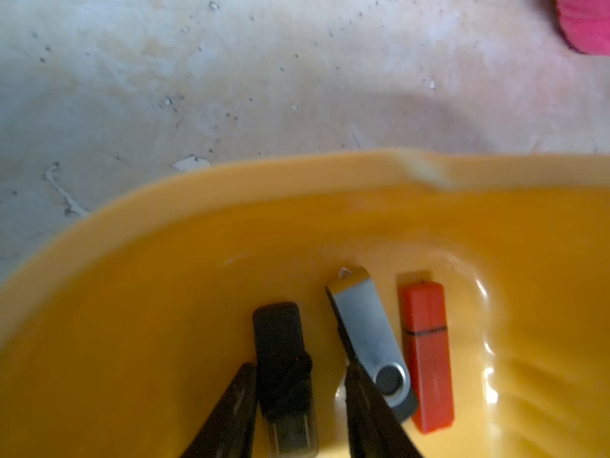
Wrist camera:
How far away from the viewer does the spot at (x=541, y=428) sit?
9.6cm
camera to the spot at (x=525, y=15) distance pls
13.9cm
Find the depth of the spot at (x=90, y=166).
9.0cm
